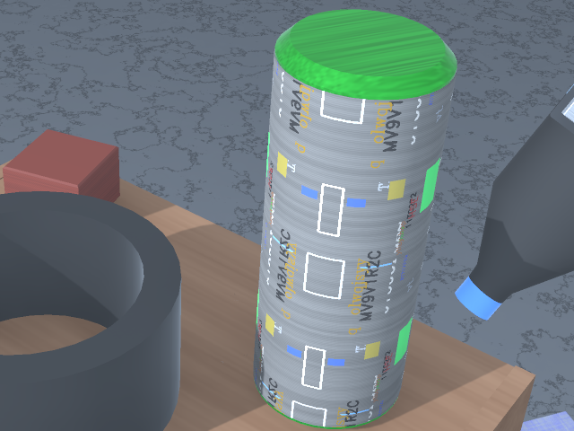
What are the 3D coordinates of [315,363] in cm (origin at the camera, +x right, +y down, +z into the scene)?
(0.9, 4.8, 33.6)

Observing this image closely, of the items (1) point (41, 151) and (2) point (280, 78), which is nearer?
(2) point (280, 78)

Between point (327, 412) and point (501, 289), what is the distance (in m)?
0.399

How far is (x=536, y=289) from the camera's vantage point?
232.2 cm

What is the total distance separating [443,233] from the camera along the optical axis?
2.477 metres

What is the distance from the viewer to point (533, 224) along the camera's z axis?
681 millimetres

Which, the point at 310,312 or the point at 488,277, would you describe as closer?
the point at 310,312

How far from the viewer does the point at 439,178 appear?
8.809 ft

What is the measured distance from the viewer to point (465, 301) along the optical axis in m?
0.730

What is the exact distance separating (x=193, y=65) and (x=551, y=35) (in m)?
1.229

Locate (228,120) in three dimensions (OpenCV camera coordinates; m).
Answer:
(-0.161, -0.260, 2.858)

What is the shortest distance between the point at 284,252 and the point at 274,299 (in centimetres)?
2.0

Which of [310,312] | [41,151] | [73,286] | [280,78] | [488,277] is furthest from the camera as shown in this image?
[488,277]

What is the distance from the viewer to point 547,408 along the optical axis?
2.012 meters

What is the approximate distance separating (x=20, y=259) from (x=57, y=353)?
80 millimetres

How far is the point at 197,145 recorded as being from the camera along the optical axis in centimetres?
273.6

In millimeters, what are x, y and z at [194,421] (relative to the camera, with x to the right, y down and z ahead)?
(-32, 70, 355)

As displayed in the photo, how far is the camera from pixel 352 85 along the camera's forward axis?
28.1 cm

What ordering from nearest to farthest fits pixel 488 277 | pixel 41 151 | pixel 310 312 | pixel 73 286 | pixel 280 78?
pixel 280 78 < pixel 310 312 < pixel 73 286 < pixel 41 151 < pixel 488 277

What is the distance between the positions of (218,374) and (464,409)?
8.8cm

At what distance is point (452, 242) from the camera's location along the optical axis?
96.43 inches

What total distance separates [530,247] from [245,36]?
2708mm
